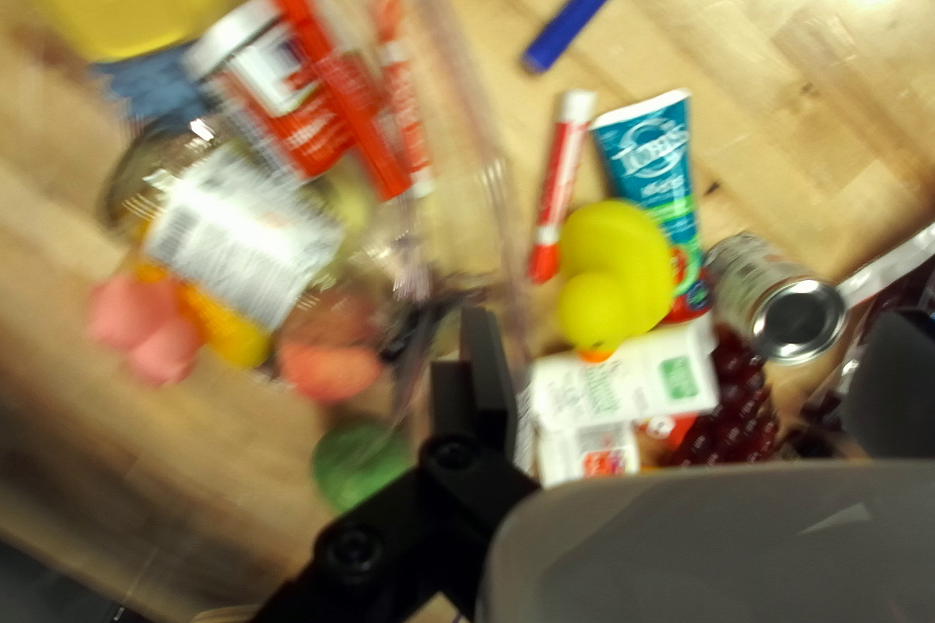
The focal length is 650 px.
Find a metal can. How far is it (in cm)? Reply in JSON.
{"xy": [776, 302], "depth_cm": 36.0}
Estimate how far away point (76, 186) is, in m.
0.432
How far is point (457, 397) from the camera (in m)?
0.123
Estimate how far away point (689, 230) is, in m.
0.400
